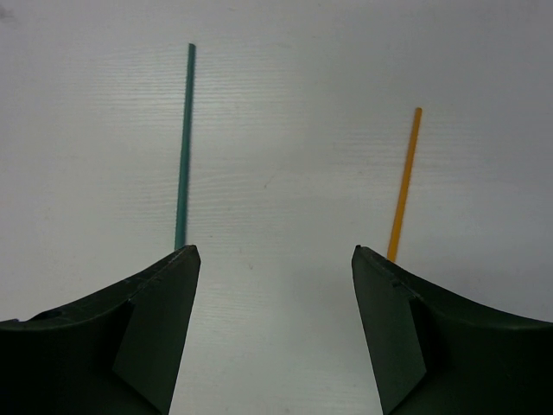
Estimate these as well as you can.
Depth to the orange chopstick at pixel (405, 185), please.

about 25.8 cm

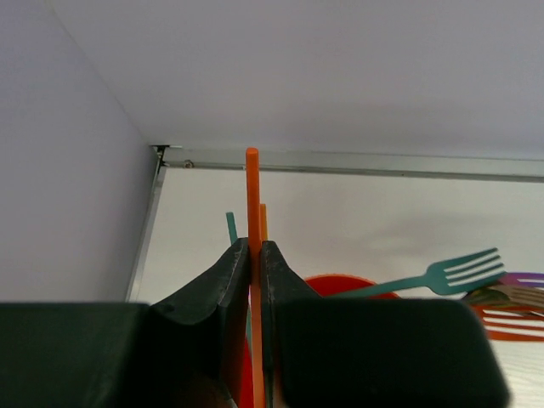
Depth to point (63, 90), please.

about 28.7 cm

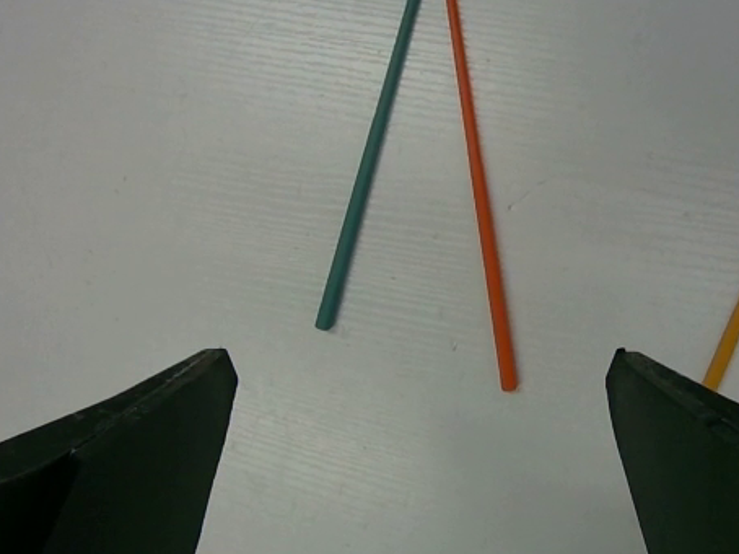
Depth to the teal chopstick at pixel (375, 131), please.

about 29.8 cm

